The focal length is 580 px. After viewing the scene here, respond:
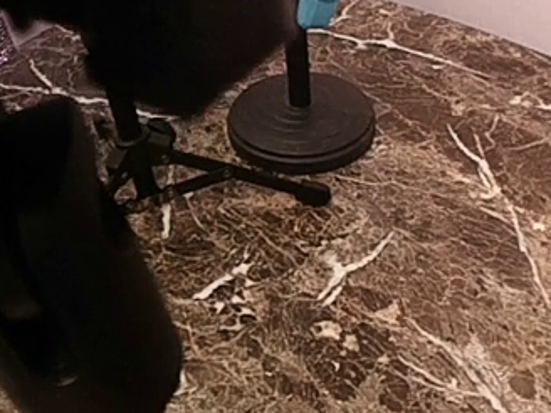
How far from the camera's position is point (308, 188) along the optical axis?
371 millimetres

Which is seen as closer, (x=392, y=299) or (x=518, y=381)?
(x=518, y=381)

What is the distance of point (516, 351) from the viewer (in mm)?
291

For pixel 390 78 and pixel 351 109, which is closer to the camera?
pixel 351 109

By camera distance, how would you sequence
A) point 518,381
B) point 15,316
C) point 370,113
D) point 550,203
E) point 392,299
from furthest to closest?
point 370,113 > point 550,203 > point 392,299 > point 518,381 > point 15,316

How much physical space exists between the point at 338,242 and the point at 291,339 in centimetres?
7.5

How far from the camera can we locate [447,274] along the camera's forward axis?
0.332 metres

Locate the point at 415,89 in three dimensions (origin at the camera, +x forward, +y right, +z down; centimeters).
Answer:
(46.8, 11.9, -9.7)

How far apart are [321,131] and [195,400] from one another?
0.208 metres

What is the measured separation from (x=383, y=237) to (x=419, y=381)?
10.0 cm

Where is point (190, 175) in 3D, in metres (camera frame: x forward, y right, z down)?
(0.407, -0.060, -0.022)

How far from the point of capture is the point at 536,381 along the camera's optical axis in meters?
0.277

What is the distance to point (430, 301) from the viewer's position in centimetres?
31.9

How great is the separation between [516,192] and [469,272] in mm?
83

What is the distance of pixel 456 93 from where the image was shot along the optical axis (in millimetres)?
462

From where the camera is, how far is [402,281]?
0.330 m

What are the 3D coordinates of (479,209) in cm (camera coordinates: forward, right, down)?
(36.8, 13.6, 0.0)

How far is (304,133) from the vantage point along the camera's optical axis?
0.404 meters

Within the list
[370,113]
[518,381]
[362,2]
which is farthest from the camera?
[362,2]

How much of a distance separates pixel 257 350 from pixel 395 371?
75mm

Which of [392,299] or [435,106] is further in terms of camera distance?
[435,106]

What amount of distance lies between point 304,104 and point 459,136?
120mm

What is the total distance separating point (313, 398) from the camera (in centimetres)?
28.0
